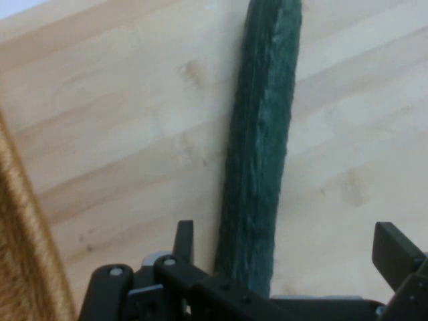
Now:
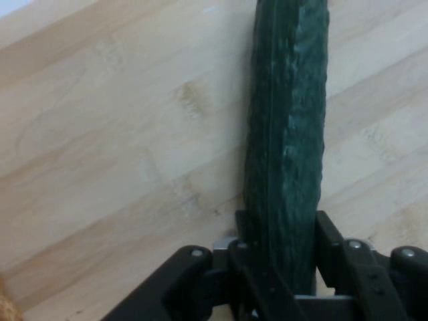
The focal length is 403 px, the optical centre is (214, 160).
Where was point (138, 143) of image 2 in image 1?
[148, 105]
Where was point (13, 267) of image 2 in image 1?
[43, 192]
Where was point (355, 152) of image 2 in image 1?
[316, 124]
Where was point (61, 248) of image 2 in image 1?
[82, 180]
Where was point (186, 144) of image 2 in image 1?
[185, 109]
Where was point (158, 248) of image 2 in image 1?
[157, 186]
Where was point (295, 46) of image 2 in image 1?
[273, 37]
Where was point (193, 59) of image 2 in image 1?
[196, 44]
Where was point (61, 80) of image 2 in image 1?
[91, 52]
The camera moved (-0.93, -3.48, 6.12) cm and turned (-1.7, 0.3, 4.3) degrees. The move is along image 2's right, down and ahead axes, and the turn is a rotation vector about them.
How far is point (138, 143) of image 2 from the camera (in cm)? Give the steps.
Same point in image 1: (148, 105)
Lens distortion: small
Without the rotation = (148, 105) rotated by (1.7, -0.3, -4.3) degrees = (141, 98)
Disparity in y = 98 - 143 = -45 px
Pixels from centre = 98 - 160 = -62 px
Depth = (focal length × move down - pixels from centre × move ahead) / disparity = (403 × (-3.48) - (-62) × 6.12) / (-45) = (-1402.44 - (-379.44)) / (-45) = -1023 / (-45) = 22.7 cm
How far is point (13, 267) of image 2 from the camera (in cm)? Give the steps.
Same point in image 1: (43, 192)
Lens distortion: small
Without the rotation = (43, 192) rotated by (1.7, -0.3, -4.3) degrees = (43, 193)
Disparity in y = 193 - 267 = -74 px
Pixels from centre = 193 - 160 = 33 px
Depth = (focal length × move down - pixels from centre × move ahead) / disparity = (403 × (-3.48) - 33 × 6.12) / (-74) = (-1402.44 - 201.96) / (-74) = -1604.4 / (-74) = 21.7 cm
